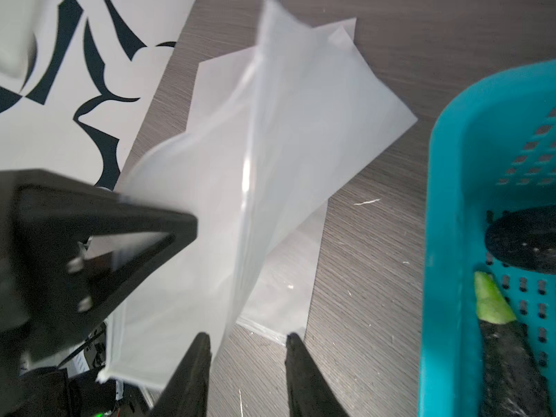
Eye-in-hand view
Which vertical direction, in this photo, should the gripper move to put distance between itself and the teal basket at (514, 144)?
down
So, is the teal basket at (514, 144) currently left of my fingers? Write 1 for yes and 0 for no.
0
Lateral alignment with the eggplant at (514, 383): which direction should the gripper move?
right
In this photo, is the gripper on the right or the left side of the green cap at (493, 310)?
left
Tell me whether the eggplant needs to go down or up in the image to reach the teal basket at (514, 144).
up
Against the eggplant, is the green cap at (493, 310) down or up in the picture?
up
